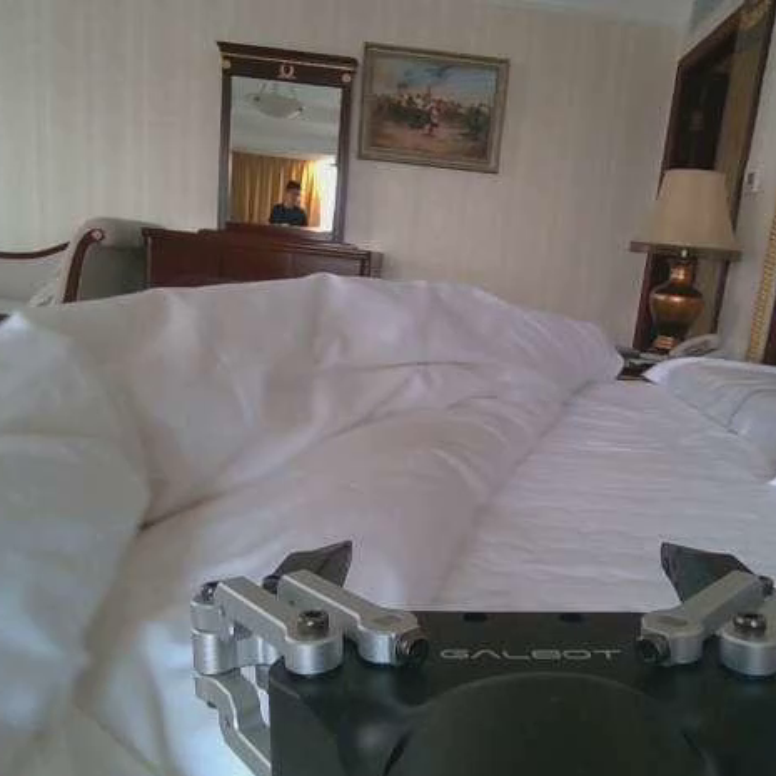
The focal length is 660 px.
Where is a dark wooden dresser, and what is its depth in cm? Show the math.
Position in the image: (237, 254)
Edge pixels: (148, 258), (371, 252)
Span in the image = sqrt((371 - 148)^2 + (258 - 252)^2) = 223 px
Actual span: about 110.6 cm
Depth = focal length * actual span / span in the image = 660 * 110.6 / 223 = 327.3 cm
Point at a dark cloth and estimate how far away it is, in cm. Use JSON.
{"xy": [281, 216], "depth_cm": 363.0}
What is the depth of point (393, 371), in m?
0.772
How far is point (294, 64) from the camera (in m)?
3.407
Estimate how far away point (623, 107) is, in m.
3.568
